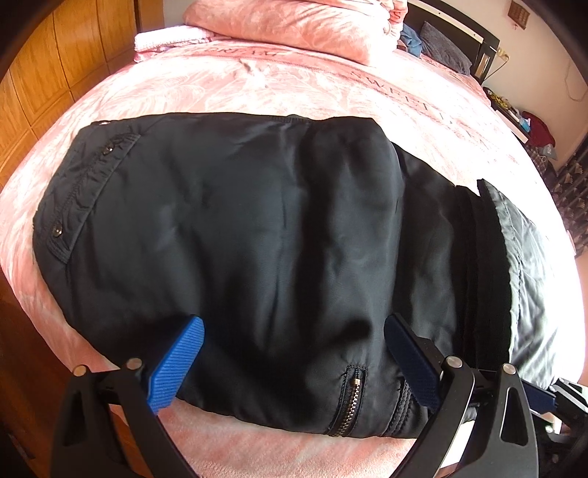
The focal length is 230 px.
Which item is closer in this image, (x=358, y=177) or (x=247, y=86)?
(x=358, y=177)

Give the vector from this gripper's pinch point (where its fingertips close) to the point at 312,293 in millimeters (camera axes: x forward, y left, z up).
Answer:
(-13, -10, 12)

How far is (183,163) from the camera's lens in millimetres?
136

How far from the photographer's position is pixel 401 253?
14.4 cm

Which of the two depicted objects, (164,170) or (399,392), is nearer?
(399,392)

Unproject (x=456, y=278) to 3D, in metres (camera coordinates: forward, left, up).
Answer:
(0.132, -0.119, -0.021)

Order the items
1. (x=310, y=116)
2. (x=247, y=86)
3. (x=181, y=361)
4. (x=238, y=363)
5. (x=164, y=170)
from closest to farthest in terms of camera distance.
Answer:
(x=181, y=361)
(x=238, y=363)
(x=164, y=170)
(x=310, y=116)
(x=247, y=86)

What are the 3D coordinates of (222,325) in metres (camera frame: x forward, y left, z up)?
(0.106, 0.036, -0.039)

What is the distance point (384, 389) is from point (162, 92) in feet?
1.522

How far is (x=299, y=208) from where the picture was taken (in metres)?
0.143

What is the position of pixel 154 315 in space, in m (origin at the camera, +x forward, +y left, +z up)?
(0.102, 0.075, -0.036)

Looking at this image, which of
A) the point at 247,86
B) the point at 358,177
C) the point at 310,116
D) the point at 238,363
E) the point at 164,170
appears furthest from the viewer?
the point at 247,86

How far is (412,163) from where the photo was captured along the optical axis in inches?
7.12

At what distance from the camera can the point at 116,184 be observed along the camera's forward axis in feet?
0.398

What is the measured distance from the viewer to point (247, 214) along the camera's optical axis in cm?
13.2

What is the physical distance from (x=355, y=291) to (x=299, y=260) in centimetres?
3.6

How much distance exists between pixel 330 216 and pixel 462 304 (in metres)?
0.116

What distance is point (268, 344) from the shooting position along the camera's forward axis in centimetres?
10.3

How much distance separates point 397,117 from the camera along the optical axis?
0.288 metres

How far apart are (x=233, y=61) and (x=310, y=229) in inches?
17.84

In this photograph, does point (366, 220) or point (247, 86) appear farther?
point (247, 86)

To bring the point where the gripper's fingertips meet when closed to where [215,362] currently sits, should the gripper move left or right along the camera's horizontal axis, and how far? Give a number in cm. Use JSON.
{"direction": "left", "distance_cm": 3.9}

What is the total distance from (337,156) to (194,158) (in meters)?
0.106

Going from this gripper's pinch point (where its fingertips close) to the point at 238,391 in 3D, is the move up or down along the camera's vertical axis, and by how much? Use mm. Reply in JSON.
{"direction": "down", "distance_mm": 35}

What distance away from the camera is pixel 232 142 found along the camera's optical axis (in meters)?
0.151

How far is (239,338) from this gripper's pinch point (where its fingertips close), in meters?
0.039

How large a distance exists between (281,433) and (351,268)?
106 mm
